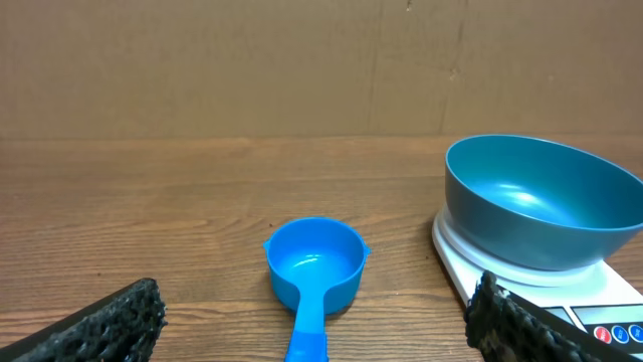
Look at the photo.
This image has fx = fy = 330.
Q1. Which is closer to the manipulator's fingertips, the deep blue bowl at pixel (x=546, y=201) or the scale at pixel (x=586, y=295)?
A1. the scale

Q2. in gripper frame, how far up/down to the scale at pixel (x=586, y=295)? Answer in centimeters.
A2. down: 13.9 centimeters

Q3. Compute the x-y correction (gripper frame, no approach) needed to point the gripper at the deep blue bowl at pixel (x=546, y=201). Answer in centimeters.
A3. right: 24.7 centimeters; down: 10.5 centimeters

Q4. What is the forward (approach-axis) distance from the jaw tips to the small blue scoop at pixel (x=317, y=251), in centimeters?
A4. 18.8 centimeters

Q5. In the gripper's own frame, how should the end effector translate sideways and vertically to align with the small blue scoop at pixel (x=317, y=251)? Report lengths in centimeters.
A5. left: 0.4 centimeters; down: 13.1 centimeters

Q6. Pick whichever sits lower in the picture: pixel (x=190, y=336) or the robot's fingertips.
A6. pixel (x=190, y=336)

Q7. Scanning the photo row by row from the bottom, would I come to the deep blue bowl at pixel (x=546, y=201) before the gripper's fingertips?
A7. no

